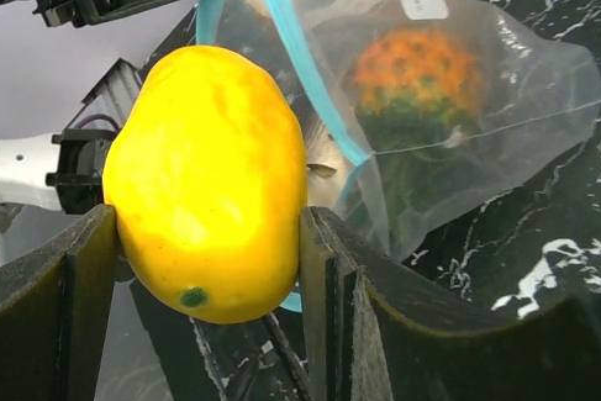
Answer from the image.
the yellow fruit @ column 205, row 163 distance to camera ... 13.9 centimetres
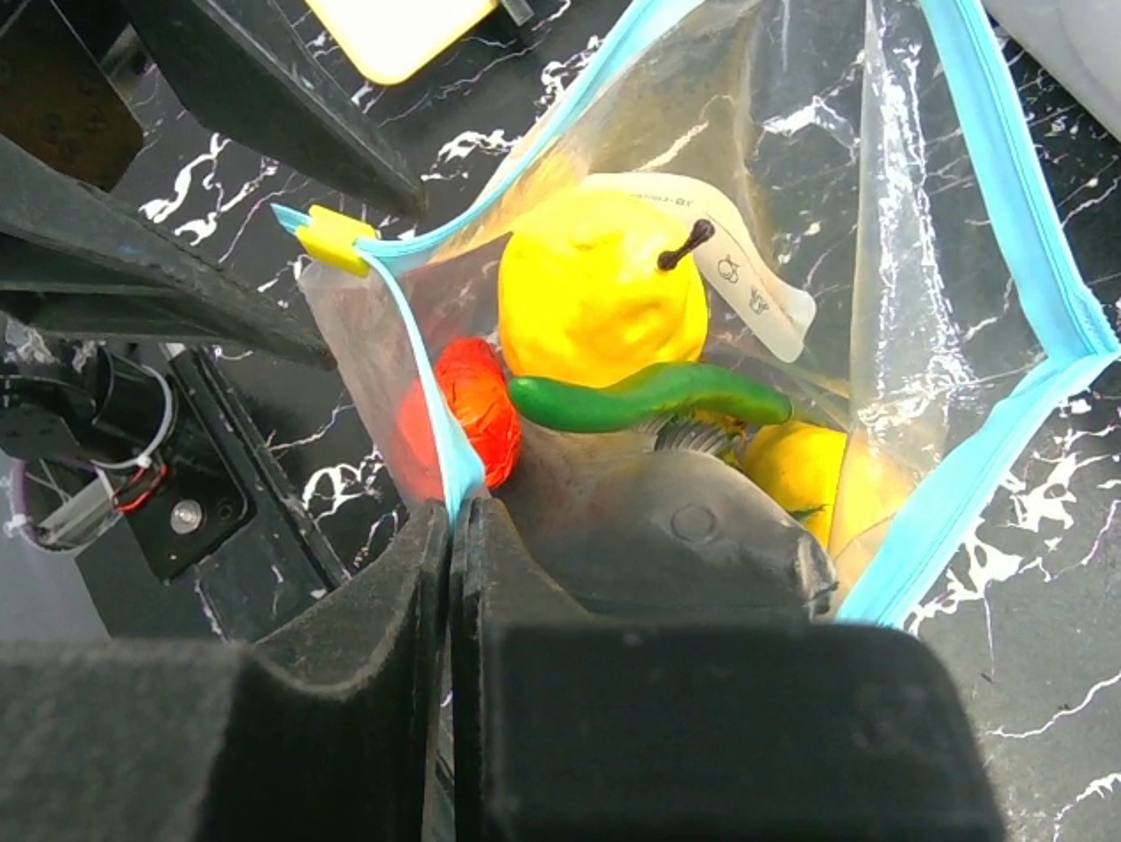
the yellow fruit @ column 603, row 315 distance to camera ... 19.1 centimetres
